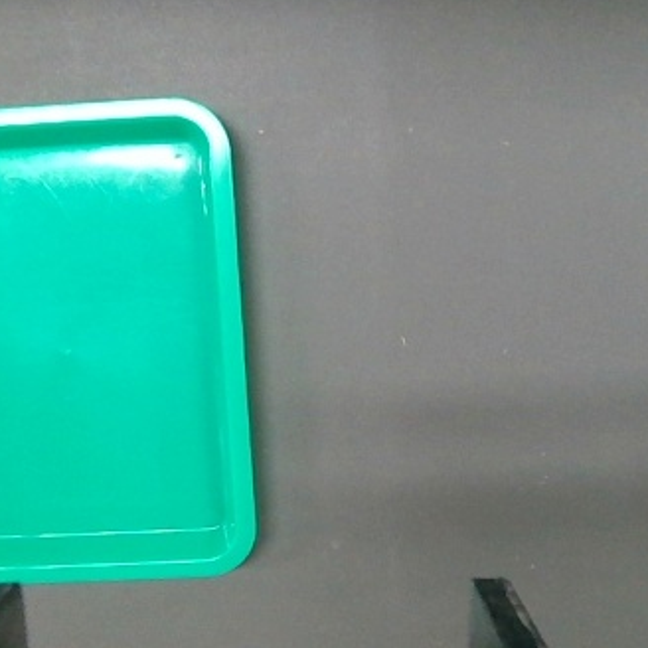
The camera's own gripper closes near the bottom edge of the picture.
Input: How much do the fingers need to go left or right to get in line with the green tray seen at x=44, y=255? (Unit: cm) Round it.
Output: left by 17 centimetres
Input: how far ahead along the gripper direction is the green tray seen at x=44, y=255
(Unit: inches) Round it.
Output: 15 inches
